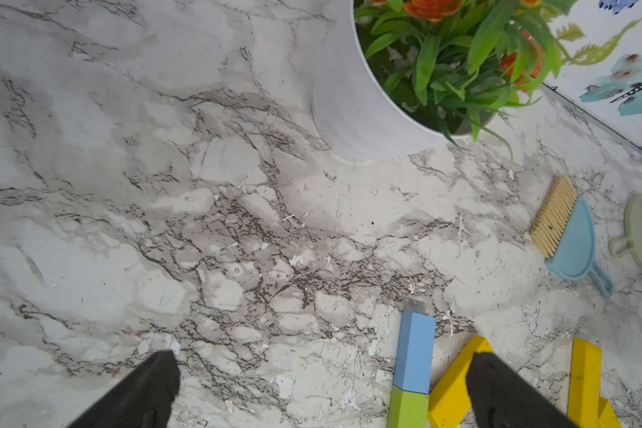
Q: What side-to-side motion aligns the claw with the yellow bar at [448, 398], in metres?
A: Just about 0.116 meters to the right.
Q: Please estimate how far the yellow bar at [448, 398] lies ahead of the gripper tips along its pointing axis. (in metres)
A: 0.106 meters or so.
Q: Distance from the jaw tips to the white plant pot at [369, 131] along the approach axis, in metres?
A: 0.147 meters in the pointing direction.
Q: Am I to the right of the white plant pot at [369, 131], meaning I should slide left?
A: No.
Q: For alignment with the white plant pot at [369, 131], how much vertical motion in the tool frame does the gripper need, in metres?
A: Just 0.026 meters up.
